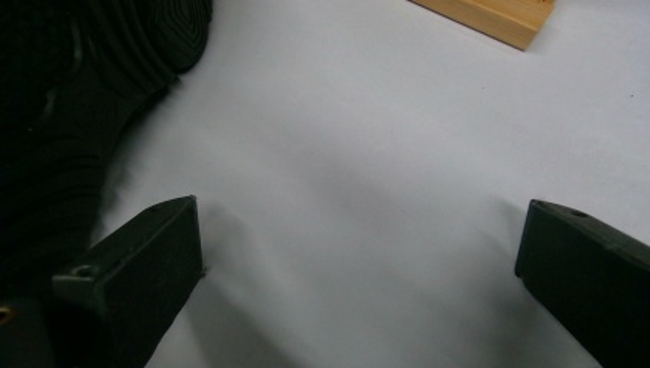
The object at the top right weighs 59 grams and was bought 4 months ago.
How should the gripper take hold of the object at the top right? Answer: Move over to it and grip it gently across its straight, parallel sides.
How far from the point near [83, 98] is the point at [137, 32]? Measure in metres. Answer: 0.027 m
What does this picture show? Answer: Two dark gripper fingers are open over a white surface, with a black ribbed object on the left and the end of a light wooden piece at the top right.
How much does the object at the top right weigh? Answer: It weighs 59 grams.
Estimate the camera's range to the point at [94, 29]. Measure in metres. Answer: 0.088 m
